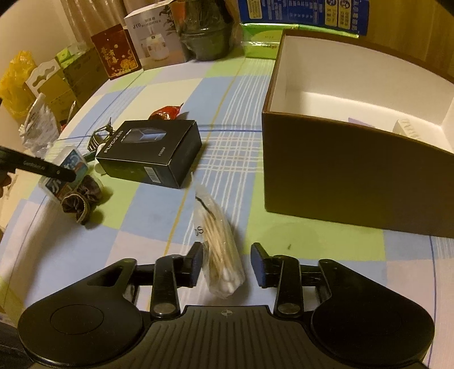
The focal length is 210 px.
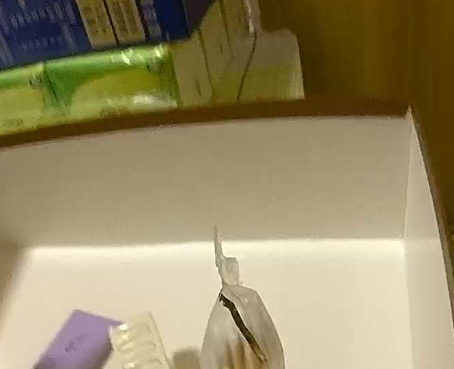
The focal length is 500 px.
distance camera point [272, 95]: 20.3 inches
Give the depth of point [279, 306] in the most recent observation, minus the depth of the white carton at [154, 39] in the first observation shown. -3.5 inches
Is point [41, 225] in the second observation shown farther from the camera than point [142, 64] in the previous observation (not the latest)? no
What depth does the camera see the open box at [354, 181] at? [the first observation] 5.4 inches
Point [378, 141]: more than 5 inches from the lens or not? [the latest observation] yes
